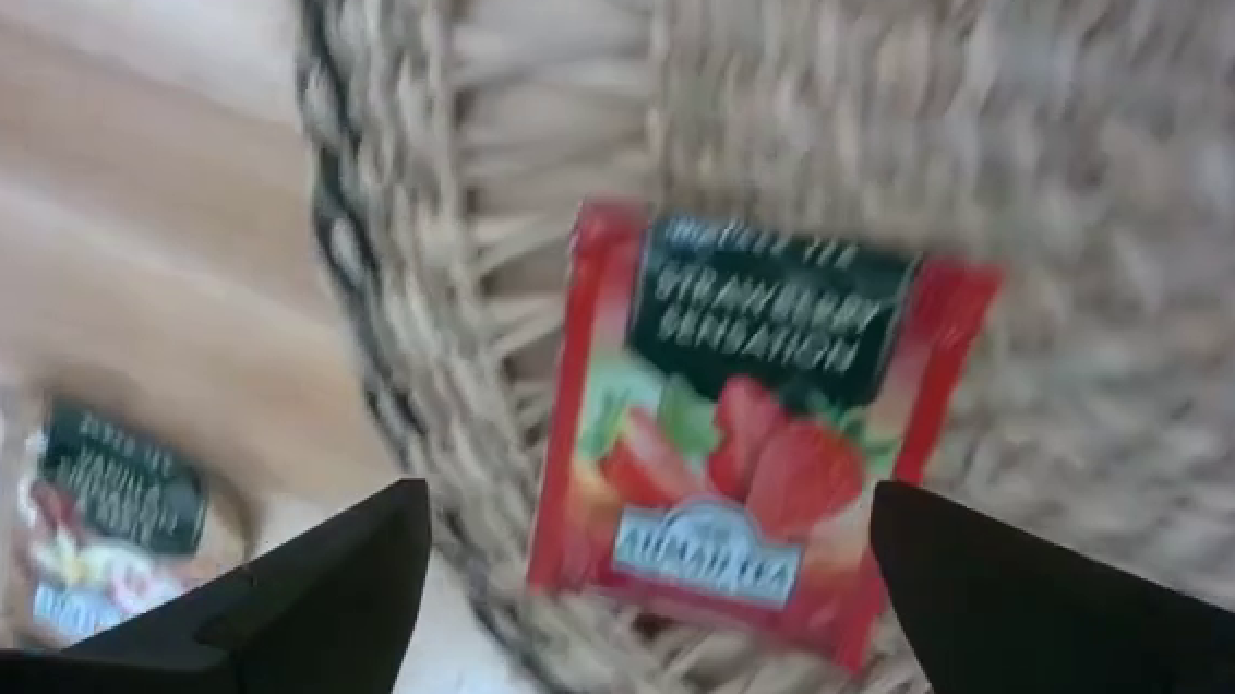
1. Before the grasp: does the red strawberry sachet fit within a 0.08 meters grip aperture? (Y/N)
Y
